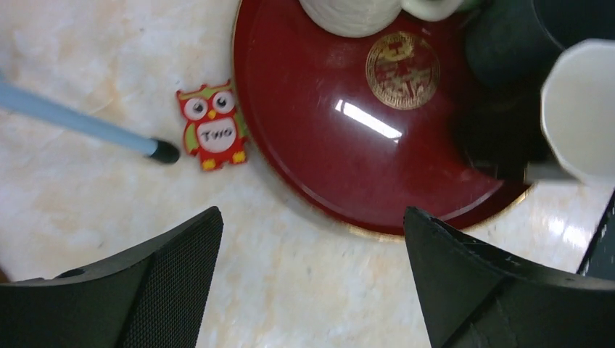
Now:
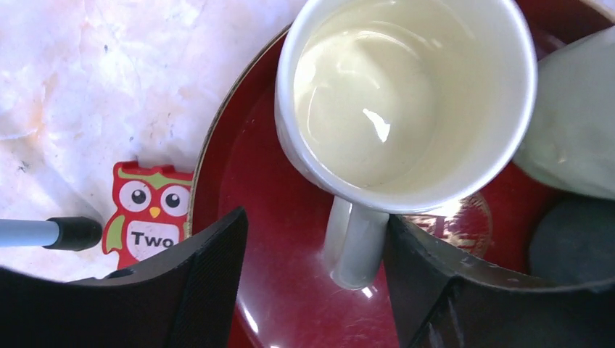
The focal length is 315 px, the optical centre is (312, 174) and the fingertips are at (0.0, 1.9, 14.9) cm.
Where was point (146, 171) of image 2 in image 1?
[197, 91]
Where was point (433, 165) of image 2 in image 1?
out of view
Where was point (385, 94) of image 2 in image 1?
out of view
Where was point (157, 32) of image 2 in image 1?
[172, 8]
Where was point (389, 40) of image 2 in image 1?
out of view
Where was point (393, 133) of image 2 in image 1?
out of view
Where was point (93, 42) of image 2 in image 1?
[132, 29]
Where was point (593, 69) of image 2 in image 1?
out of view
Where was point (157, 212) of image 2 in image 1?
[214, 113]
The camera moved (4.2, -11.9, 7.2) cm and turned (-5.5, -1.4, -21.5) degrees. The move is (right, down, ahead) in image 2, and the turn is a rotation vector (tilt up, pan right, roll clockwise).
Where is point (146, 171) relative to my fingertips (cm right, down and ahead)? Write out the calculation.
Match in image 1: (197, 91)
Lens distortion: small
With the camera's turn undone = (197, 91) rotated by (5.5, 1.4, 21.5) degrees = (247, 23)
Parallax in y = 23 - 171 = -148 px
Pixels from centre = 23 - 174 = -151 px
Depth = (focal length * move down - pixels from centre * move ahead) / parallax = (315 * (-11.9) - (-151) * 7.2) / (-148) = (-3748.5 - (-1087.2)) / (-148) = -2661.3 / (-148) = 18.0 cm
Right of the camera = (x - centre x) * depth / focal length = (146 - 312) * 18.0 / 315 = -9.5 cm
Down from the camera = (y - centre y) * depth / focal length = (171 - 174) * 18.0 / 315 = -0.2 cm
Offset = (right, down, depth) - fingertips = (-9.5, -0.2, 18.0) - (0.0, 1.9, 14.9) = (-9.5, -2.1, 3.1) cm
Would the fingertips close on that exact spot? no
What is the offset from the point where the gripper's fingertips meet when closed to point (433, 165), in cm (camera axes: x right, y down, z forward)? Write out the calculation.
Match in image 1: out of view, so can't triangulate
Depth by eye ~ 13.1 cm
Right of the camera = (x - centre x) * depth / focal length = (433 - 312) * 13.1 / 315 = 5.0 cm
Down from the camera = (y - centre y) * depth / focal length = (165 - 174) * 13.1 / 315 = -0.4 cm
Offset = (right, down, depth) - fingertips = (5.0, -0.4, 13.1) - (0.0, 1.9, 14.9) = (5.0, -2.3, -1.8) cm
Would the fingertips close on that exact spot? no
